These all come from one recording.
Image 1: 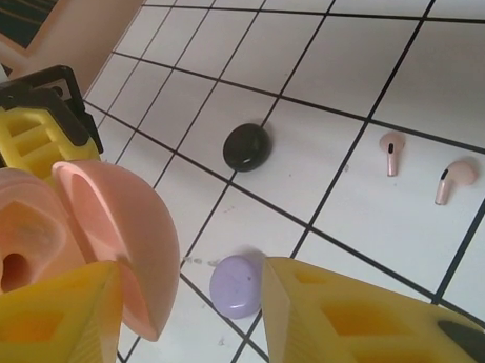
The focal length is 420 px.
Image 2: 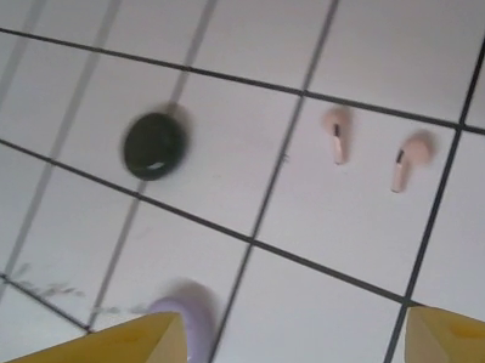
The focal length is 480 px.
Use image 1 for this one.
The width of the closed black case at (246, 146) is 4.9 centimeters.
